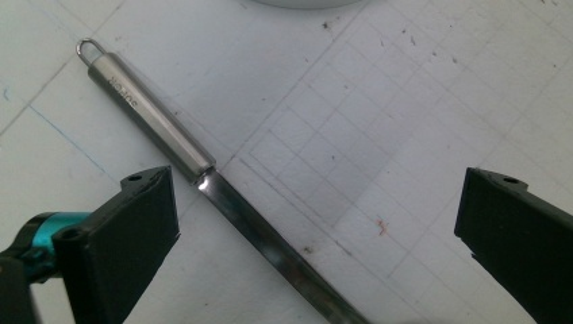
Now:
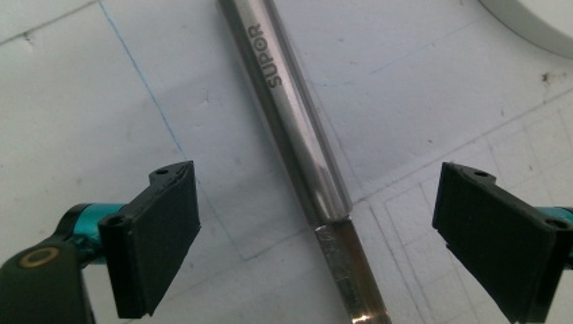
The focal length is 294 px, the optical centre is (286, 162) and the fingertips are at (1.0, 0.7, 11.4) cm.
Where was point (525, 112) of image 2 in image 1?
[322, 53]
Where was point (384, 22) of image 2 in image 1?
[200, 41]
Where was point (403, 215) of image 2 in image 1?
[266, 156]
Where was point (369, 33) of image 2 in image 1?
[193, 51]
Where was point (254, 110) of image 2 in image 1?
[140, 128]
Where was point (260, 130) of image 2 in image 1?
[148, 139]
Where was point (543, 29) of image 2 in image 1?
out of view
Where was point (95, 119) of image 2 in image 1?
[47, 174]
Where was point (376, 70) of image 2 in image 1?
[207, 72]
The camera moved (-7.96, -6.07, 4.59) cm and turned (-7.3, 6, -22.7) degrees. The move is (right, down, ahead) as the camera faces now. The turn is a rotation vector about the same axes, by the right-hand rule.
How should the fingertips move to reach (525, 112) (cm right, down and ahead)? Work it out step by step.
Same point in image 1: (322, 53)
Lens distortion: small
Without the rotation = (322, 53) rotated by (7.3, -6, 22.7) degrees = (341, 29)
Shift in x = 341 − 525 = -184 px
Pixels from centre = 341 − 286 = 55 px
Depth = (focal length × move right − pixels from centre × move ahead) ÷ shift = (294 × (-7.96) − 55 × 4.59) ÷ (-184) = (-2340.24 − 252.45) ÷ (-184) = -2592.69 ÷ (-184) = 14.1 cm
Right of the camera = (x − centre x) × depth ÷ focal length = (525 − 286) × 14.1 ÷ 294 = 11.5 cm
Down from the camera = (y − centre y) × depth ÷ focal length = (112 − 162) × 14.1 ÷ 294 = -2.4 cm
From the fingertips = (right, down, depth) − fingertips = (11.5, -2.4, 14.1) − (1.0, 0.7, 11.4) = (10.5, -3.1, 2.7) cm
Would closing now pinch that exact spot? no
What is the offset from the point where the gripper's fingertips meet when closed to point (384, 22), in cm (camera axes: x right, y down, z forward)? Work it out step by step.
Same point in image 1: (200, 41)
Lens distortion: small
Without the rotation = (200, 41) rotated by (7.3, -6, 22.7) degrees = (226, -42)
Shift in x = 226 − 384 = -158 px
Pixels from centre = 226 − 286 = -60 px
Depth = (focal length × move right − pixels from centre × move ahead) ÷ shift = (294 × (-7.96) − (-60) × 4.59) ÷ (-158) = (-2340.24 − (-275.4)) ÷ (-158) = -2064.84 ÷ (-158) = 13.1 cm
Right of the camera = (x − centre x) × depth ÷ focal length = (384 − 286) × 13.1 ÷ 294 = 4.4 cm
Down from the camera = (y − centre y) × depth ÷ focal length = (22 − 162) × 13.1 ÷ 294 = -6.2 cm
From the fingertips = (right, down, depth) − fingertips = (4.4, -6.2, 13.1) − (1.0, 0.7, 11.4) = (3.4, -6.9, 1.7) cm
Would closing now pinch that exact spot? no
